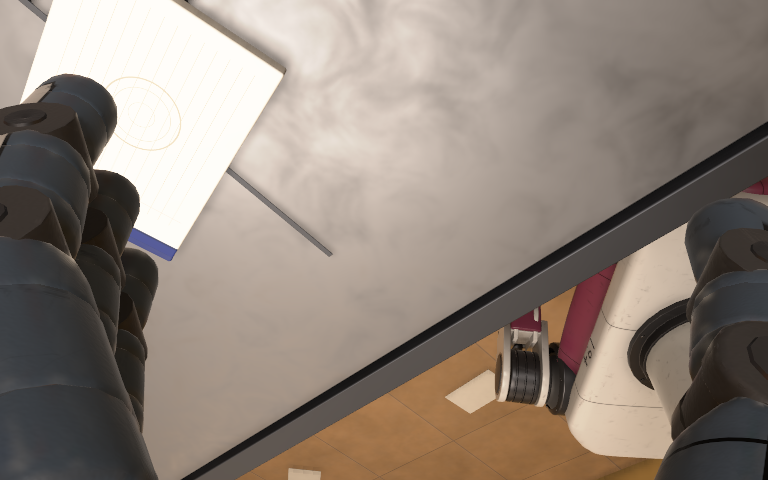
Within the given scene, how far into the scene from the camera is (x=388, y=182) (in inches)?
17.86

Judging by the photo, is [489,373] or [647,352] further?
[489,373]

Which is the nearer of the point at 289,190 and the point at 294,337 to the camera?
the point at 289,190

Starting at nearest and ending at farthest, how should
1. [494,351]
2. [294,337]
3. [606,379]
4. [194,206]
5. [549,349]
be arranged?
1. [194,206]
2. [294,337]
3. [606,379]
4. [549,349]
5. [494,351]

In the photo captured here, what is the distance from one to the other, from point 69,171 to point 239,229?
0.40 meters

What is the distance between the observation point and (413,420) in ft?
5.90

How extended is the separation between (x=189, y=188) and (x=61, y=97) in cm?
35.3

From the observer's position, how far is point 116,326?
10.2 centimetres

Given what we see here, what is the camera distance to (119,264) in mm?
118

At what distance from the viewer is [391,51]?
39.1 cm

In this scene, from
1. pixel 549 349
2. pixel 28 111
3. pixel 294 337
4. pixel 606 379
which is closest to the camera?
pixel 28 111

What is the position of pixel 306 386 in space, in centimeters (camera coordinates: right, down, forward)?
(-8.5, 16.1, 60.9)

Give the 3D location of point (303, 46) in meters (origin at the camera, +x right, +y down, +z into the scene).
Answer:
(-0.057, -0.137, 0.391)

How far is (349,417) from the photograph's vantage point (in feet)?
5.91

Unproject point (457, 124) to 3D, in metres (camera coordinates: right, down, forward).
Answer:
(0.056, -0.088, 0.422)

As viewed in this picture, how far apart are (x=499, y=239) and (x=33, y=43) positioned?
389 millimetres

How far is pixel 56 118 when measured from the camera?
0.323 ft

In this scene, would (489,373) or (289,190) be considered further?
(489,373)

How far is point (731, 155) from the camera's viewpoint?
420mm

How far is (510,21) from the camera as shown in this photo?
1.235 feet

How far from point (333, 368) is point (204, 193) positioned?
24.2cm

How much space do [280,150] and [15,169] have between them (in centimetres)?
36.4

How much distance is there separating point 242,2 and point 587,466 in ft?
6.48
